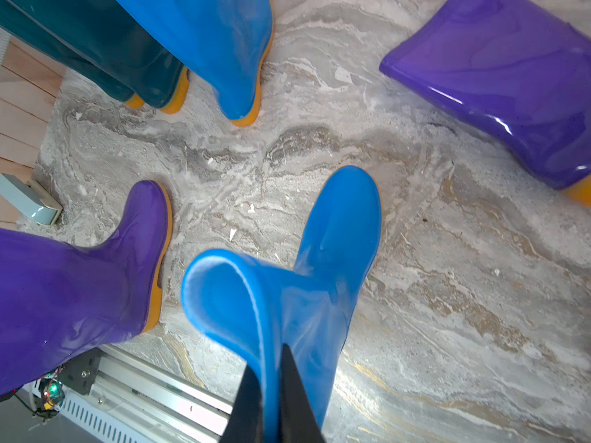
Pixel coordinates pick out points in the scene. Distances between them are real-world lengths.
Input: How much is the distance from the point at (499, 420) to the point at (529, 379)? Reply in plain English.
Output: As the crow flies, the point at (499, 420) to the point at (529, 379) is 5.3 centimeters.
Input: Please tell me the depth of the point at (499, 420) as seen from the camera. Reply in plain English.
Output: From the viewpoint of this photo, the point at (499, 420) is 29.7 centimeters away.
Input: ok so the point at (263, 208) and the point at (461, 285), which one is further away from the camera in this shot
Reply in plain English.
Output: Between the point at (263, 208) and the point at (461, 285), the more distant from the lens is the point at (263, 208).
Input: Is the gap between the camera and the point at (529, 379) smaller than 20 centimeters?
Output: no
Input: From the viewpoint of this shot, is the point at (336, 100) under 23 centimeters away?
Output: no
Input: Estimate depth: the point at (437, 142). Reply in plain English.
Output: The distance from the camera to the point at (437, 142) is 35.6 centimeters.
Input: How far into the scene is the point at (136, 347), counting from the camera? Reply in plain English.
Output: Measured from the camera, the point at (136, 347) is 39.8 centimeters away.
